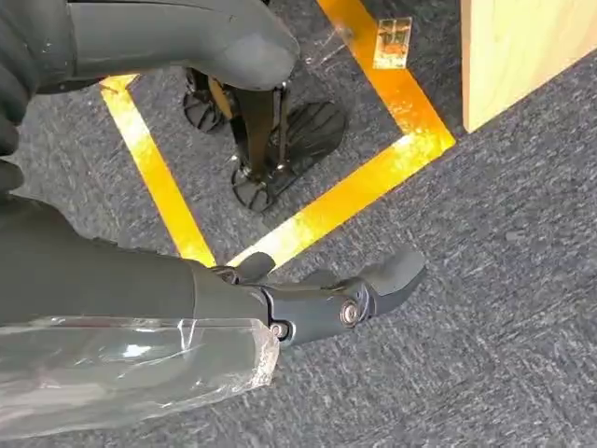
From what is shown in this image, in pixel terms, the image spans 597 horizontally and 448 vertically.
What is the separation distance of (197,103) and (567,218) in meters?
0.65

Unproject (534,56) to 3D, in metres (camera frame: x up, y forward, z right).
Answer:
(0.193, 0.453, 0.271)

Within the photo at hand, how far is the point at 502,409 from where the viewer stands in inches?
21.76

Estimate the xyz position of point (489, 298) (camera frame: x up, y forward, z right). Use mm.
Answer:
(-107, 571, 276)

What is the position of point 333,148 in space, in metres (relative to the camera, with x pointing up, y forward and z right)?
(0.124, 0.669, 0.059)

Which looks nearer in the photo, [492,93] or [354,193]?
[492,93]

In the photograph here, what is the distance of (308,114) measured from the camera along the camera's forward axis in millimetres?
687

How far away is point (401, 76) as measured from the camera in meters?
0.64

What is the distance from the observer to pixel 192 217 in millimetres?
774

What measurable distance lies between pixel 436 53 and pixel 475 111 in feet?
0.52

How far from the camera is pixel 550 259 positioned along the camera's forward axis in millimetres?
546

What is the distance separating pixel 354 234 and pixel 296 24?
1.291 feet

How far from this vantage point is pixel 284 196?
703 millimetres

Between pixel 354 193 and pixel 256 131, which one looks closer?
pixel 256 131

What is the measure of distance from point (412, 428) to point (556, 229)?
1.172 ft

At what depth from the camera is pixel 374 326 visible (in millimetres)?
628

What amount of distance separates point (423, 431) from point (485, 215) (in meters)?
0.33

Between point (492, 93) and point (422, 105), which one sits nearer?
point (492, 93)

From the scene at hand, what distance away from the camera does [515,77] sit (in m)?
0.48

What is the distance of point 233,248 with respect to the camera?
735 mm

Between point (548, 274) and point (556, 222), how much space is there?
74 mm
